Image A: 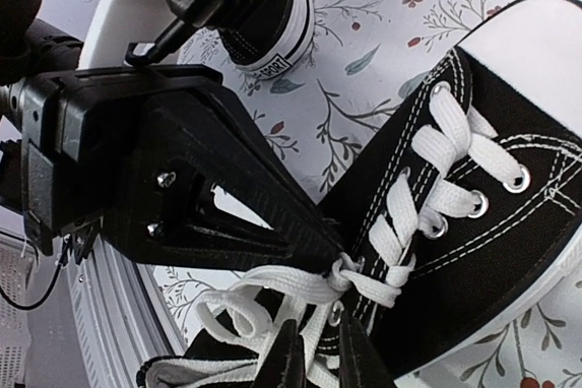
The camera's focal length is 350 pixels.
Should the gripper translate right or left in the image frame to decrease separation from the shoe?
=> right
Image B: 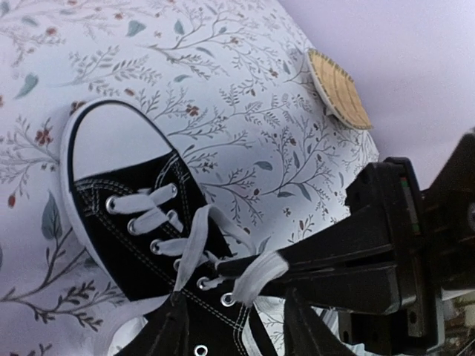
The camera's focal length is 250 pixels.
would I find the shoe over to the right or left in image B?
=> left
